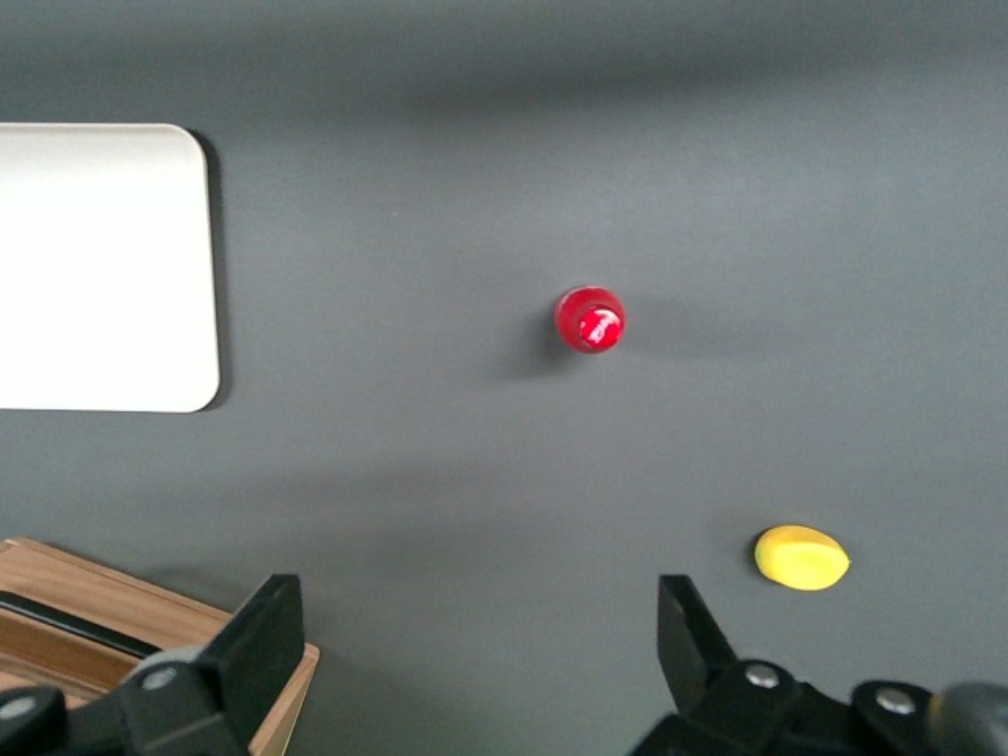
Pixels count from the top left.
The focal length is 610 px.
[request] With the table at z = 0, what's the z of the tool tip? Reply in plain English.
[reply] The fingertips are 434 mm off the table.
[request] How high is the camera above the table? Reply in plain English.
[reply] The lens's height over the table is 579 mm.
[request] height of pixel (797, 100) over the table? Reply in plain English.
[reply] Relative to the table, the height of pixel (797, 100) is 0 mm.
